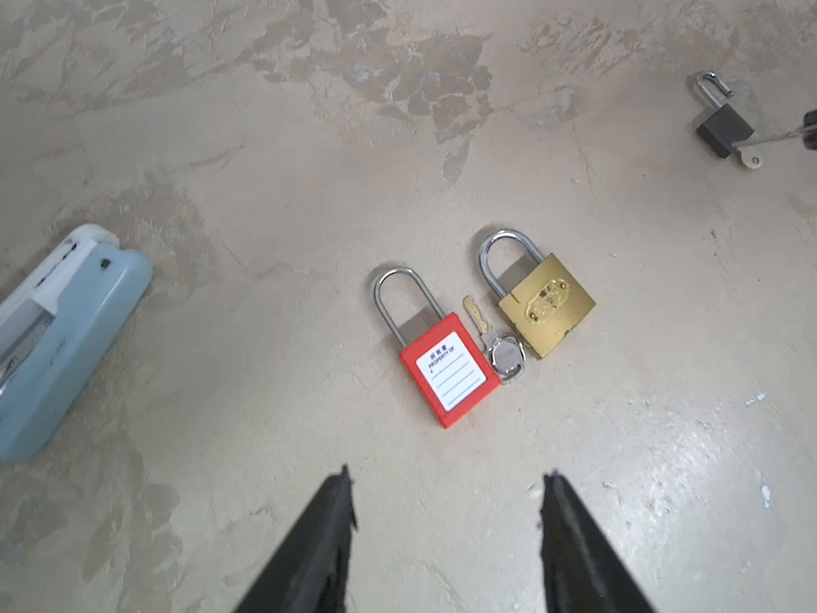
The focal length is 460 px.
### From the camera's view, which side of the blue stapler located at (12, 379) should I push, right or left, to slide it toward the red padlock located at (447, 365)?
[A] left
[B] right
A

### Cutting a strip off one side of this photo to lose the silver shackle located at (506, 233) but keep the blue stapler located at (12, 379), which side should I cut, right or left?
[A] left
[B] right
B

